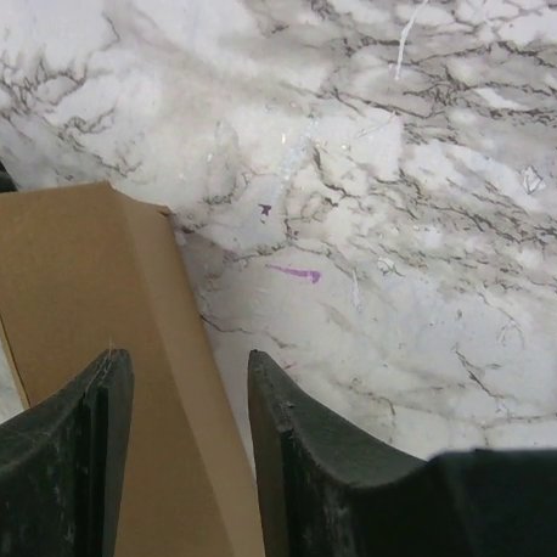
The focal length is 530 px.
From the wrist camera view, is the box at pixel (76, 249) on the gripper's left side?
Yes
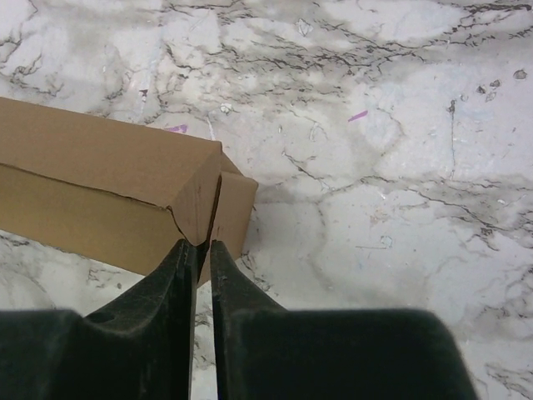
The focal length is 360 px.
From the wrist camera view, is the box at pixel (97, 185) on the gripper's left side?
Yes
